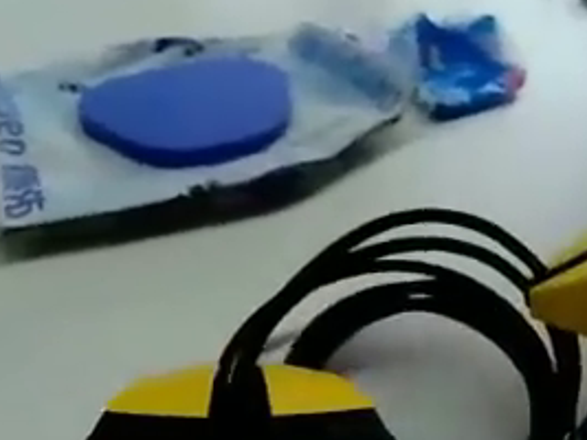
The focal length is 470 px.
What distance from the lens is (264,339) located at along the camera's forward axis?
0.143 metres

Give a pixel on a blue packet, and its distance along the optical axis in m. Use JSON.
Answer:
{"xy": [464, 60], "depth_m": 0.323}

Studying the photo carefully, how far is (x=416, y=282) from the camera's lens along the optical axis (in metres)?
0.154

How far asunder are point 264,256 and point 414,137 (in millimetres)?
126

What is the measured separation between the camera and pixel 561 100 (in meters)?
0.356

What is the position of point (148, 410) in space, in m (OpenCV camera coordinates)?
(-0.027, 0.038, 0.083)

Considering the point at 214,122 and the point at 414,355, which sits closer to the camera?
the point at 414,355

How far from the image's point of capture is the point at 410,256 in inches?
7.22

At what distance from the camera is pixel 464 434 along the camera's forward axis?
14.3cm

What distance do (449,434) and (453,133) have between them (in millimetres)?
183

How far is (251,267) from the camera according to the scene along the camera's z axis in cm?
17.2

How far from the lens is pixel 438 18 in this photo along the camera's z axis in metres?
0.414

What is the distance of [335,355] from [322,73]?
0.538ft

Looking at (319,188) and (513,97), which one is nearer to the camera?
(319,188)

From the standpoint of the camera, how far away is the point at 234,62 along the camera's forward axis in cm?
24.6

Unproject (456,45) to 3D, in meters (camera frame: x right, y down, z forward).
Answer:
(0.126, -0.126, 0.319)

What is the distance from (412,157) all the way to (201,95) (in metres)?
0.114

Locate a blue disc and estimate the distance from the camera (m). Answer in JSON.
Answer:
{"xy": [179, 122], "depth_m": 0.199}

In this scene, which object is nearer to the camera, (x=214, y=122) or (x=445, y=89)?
(x=214, y=122)

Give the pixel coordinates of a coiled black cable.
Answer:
[442,309]
